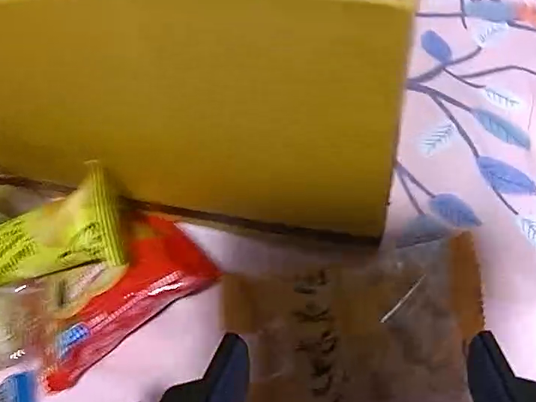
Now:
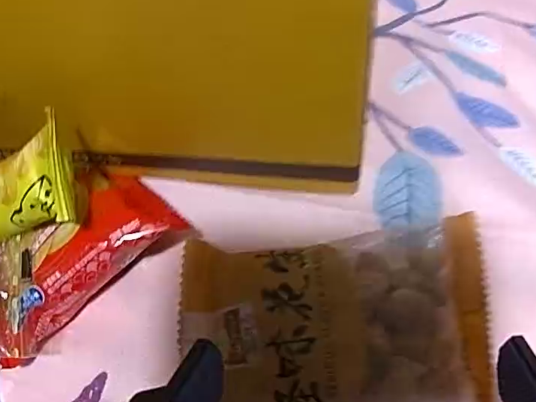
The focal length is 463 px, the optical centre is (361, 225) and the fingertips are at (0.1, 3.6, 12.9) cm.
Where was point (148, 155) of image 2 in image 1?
[188, 209]
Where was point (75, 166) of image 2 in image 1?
[120, 214]
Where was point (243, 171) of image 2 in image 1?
[275, 231]
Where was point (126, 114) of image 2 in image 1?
[168, 172]
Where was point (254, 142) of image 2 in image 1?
[287, 211]
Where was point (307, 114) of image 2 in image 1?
[335, 198]
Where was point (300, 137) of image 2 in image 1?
[329, 213]
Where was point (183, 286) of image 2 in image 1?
[218, 314]
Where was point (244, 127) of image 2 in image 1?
[278, 201]
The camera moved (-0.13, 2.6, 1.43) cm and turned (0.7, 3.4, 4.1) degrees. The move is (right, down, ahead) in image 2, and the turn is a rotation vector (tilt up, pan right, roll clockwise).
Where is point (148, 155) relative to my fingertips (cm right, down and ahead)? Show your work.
Match in image 1: (188, 209)
Lens distortion: too large to triangulate
Depth ~ 15.5 cm
Right of the camera ~ -7.8 cm
Down from the camera ~ -2.6 cm
Offset = (right, down, depth) - fingertips = (-7.8, -2.6, 15.5) - (0.1, 3.6, 12.9) = (-7.9, -6.2, 2.6) cm
Would closing now pinch that exact spot? no
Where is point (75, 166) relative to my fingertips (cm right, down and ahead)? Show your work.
Match in image 1: (120, 214)
Lens distortion: too large to triangulate
Depth ~ 14.5 cm
Right of the camera ~ -10.5 cm
Down from the camera ~ -2.2 cm
Offset = (right, down, depth) - fingertips = (-10.5, -2.2, 14.5) - (0.1, 3.6, 12.9) = (-10.6, -5.8, 1.6) cm
Would closing now pinch that exact spot? no
